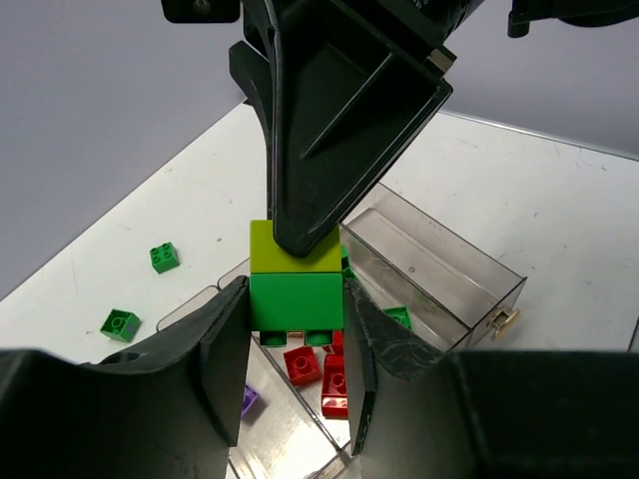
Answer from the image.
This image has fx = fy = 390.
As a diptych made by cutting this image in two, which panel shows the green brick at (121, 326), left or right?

left

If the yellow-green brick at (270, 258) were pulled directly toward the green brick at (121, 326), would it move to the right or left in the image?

left

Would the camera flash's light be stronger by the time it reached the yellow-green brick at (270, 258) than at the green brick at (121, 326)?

yes

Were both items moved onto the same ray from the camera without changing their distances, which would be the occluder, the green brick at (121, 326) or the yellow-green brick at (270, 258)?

the yellow-green brick

